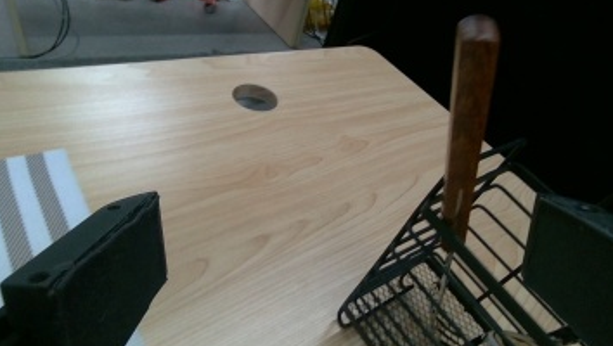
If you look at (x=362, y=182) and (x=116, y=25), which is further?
(x=116, y=25)

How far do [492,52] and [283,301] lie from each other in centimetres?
20.3

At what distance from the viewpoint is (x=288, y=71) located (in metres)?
0.471

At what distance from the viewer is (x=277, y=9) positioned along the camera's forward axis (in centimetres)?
201.9

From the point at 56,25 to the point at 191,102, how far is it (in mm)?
1635

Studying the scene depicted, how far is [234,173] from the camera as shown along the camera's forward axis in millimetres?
324

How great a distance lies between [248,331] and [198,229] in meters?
0.084

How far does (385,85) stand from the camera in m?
0.512

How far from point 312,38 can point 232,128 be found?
1872 millimetres

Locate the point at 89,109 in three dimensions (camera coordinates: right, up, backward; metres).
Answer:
(-0.192, 0.056, -0.334)

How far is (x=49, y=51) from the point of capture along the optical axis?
1.457 metres

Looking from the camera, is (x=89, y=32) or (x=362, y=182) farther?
(x=89, y=32)

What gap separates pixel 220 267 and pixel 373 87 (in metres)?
0.335

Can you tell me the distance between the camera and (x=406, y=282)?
11.01 inches

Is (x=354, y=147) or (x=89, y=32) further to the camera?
(x=89, y=32)

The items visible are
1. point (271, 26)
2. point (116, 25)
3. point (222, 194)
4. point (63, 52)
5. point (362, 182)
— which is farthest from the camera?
point (271, 26)

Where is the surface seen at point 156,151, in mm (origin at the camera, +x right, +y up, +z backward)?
(-127, 18, -320)

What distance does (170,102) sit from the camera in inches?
14.55

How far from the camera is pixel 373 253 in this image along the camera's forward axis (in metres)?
0.301

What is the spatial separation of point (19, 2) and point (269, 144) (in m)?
1.885

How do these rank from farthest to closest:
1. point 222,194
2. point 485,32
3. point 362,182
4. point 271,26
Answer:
1. point 271,26
2. point 362,182
3. point 222,194
4. point 485,32

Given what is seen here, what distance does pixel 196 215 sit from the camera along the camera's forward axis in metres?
0.284

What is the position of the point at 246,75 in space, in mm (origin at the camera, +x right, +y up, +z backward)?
(-69, 113, -440)
